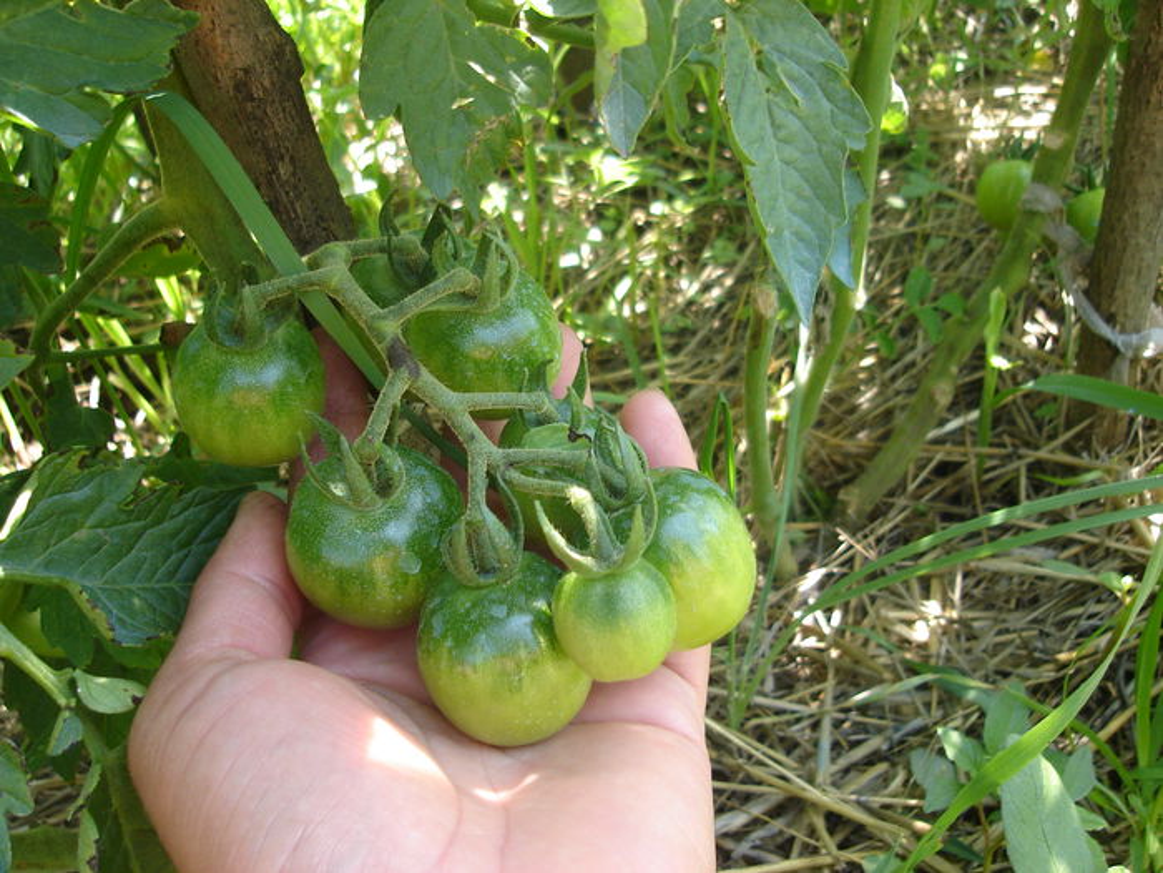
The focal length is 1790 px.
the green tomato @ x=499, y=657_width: 0.03 m
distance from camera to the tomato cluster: 0.29 m
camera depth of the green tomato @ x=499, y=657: 0.28 m
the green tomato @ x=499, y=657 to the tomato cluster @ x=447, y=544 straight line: 0.02 m
